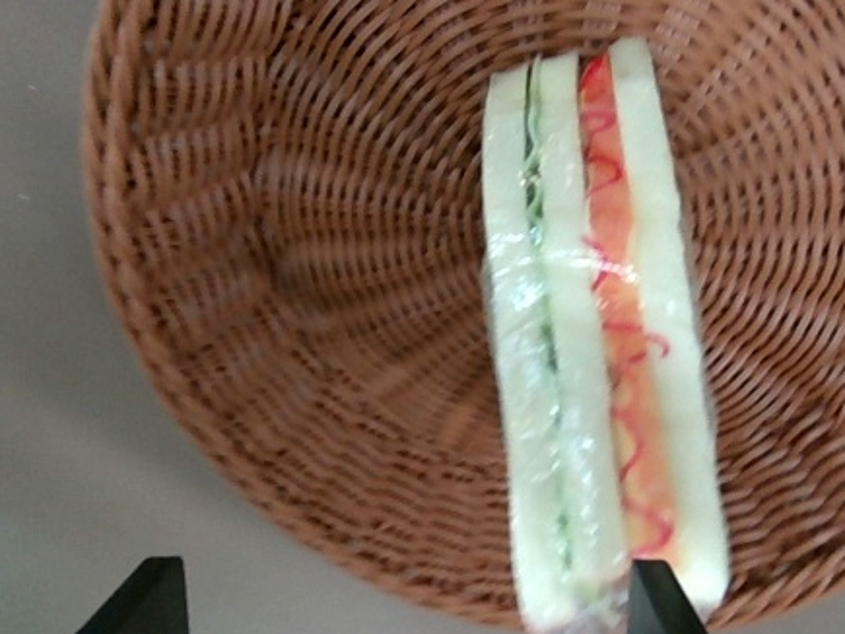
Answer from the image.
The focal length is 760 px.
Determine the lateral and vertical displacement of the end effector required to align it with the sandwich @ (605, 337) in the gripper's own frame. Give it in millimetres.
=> The gripper should go 45 millimetres right and 46 millimetres up.
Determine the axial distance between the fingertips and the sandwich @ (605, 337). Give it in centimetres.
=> Something like 3 centimetres.
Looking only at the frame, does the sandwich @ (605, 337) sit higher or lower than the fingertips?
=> The sandwich @ (605, 337) is higher in the frame.
